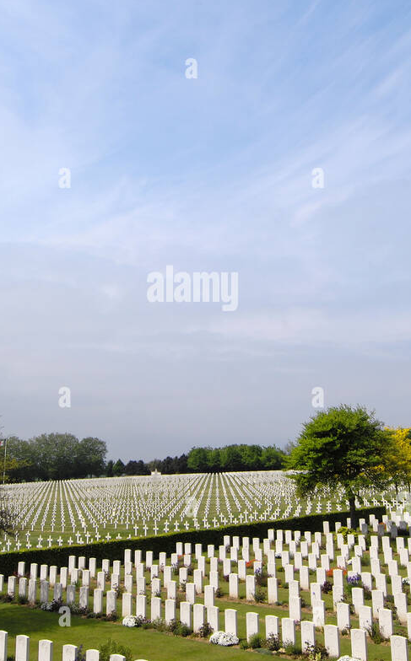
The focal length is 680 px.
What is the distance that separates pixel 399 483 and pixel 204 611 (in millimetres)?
24382

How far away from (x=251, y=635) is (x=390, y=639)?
307 centimetres

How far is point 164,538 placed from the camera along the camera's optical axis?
30003 millimetres

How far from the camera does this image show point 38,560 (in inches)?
1039

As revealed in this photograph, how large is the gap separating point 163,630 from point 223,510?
33598 mm

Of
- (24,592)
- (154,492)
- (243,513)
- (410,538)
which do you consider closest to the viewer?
(24,592)

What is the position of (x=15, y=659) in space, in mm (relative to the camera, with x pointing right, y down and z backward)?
(-4036, 7027, -14407)

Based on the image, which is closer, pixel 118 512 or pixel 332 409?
pixel 332 409

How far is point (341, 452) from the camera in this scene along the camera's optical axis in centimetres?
3571

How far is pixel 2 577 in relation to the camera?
22578 mm

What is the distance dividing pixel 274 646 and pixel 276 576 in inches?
320

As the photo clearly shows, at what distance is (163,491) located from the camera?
68.3 metres

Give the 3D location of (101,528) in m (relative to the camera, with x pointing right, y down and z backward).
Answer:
(-6.26, 11.99, -40.91)

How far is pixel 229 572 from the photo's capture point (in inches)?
932

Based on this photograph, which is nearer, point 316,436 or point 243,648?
point 243,648

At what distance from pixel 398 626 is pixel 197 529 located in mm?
19336

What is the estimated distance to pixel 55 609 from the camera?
64.7 feet

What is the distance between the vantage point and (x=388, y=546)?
25.9 metres

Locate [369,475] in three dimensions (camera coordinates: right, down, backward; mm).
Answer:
(8533, 7668, -35744)

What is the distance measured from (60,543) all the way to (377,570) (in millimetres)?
17965

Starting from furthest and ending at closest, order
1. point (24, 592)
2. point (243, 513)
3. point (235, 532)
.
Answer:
point (243, 513) → point (235, 532) → point (24, 592)

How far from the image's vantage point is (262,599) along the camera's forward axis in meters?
20.0

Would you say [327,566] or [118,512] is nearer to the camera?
[327,566]
